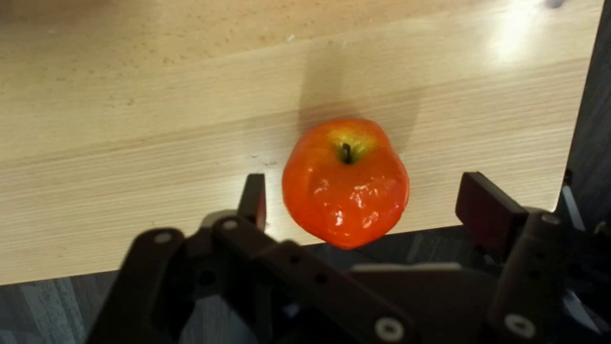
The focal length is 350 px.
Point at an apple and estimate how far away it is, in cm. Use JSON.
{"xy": [344, 176], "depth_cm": 19.1}
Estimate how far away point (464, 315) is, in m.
0.079
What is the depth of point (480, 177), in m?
0.151
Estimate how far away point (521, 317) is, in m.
0.068
